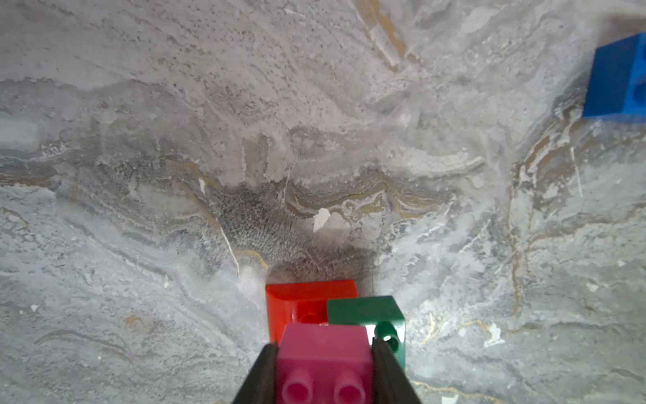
Prompt: Work out how far the red base brick at x=300, y=299 is from the camera's viewpoint. Give it in m.
Response: Approximately 0.129 m

Prompt: Which object, the held pink brick at x=322, y=375 or the dark green brick at x=363, y=310, has more distance to the camera?
Response: The dark green brick

Prompt: Where along the depth axis is the spot at pixel x=608, y=89, counting from the camera in m?
Response: Approximately 0.125 m

Prompt: For this image, determine the depth of the spot at pixel x=352, y=156. Give it in m.
Response: Approximately 0.137 m

Prompt: Who's closer to the camera, the spot at pixel x=343, y=385 or the spot at pixel x=413, y=282?
Response: The spot at pixel x=343, y=385

Prompt: Quick one: the spot at pixel x=490, y=53 or the spot at pixel x=478, y=294, which is farther out from the camera?
Response: The spot at pixel x=478, y=294

Prompt: How far away does the spot at pixel x=302, y=377 sit from the point where this was shot in m?
Response: Approximately 0.080 m

